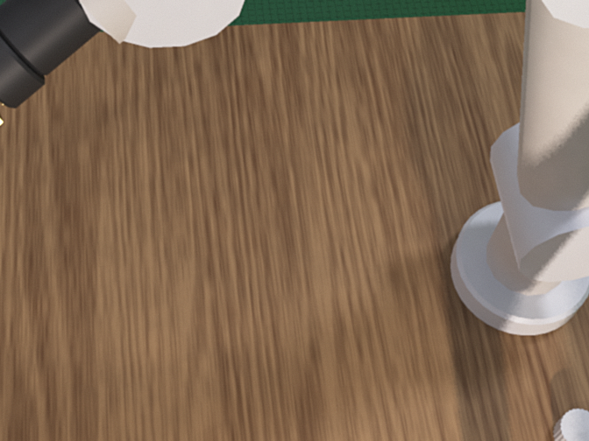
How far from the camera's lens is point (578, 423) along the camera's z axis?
896 mm

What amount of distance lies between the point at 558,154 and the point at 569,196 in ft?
0.213

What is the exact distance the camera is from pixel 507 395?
92.9 centimetres

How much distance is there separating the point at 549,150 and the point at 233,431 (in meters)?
0.391

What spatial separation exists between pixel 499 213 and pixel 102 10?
1.684ft

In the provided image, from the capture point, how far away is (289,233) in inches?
39.42

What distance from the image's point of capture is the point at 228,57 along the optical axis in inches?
43.62

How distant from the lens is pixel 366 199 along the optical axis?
1.027 meters

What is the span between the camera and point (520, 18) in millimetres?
1167

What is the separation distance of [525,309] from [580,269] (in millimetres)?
92

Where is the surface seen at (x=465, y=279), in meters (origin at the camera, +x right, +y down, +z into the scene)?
(0.169, 0.058, 0.951)

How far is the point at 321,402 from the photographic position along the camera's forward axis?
35.98 inches

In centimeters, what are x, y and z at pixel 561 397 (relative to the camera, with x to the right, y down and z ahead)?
(25.9, 17.2, 93.2)

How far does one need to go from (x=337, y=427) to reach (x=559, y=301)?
25.1cm

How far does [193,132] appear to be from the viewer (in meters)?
1.054

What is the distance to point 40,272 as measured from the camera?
0.961 m

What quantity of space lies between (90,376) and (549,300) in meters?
0.449

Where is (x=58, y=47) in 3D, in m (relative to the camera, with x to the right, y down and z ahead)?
(-0.154, -0.113, 0.635)
